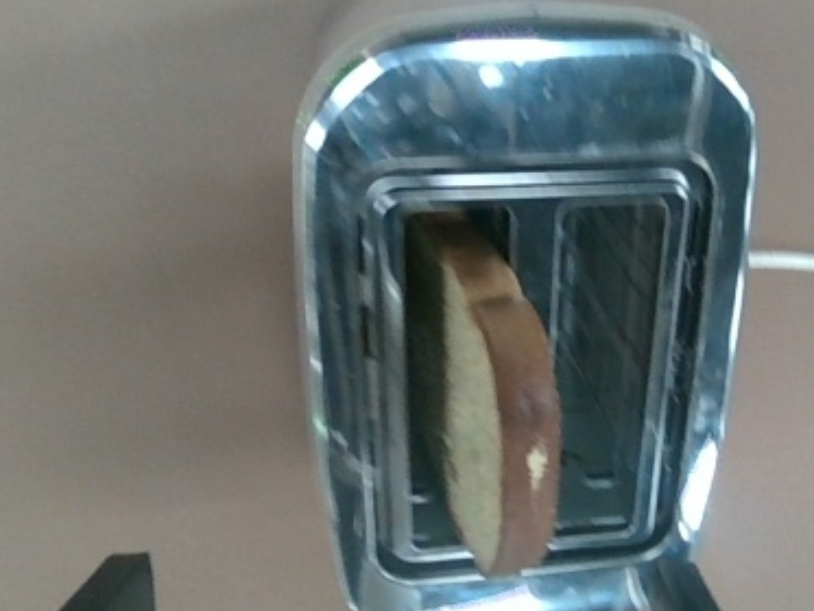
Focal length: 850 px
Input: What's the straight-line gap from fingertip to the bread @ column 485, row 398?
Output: Looks like 98 millimeters.
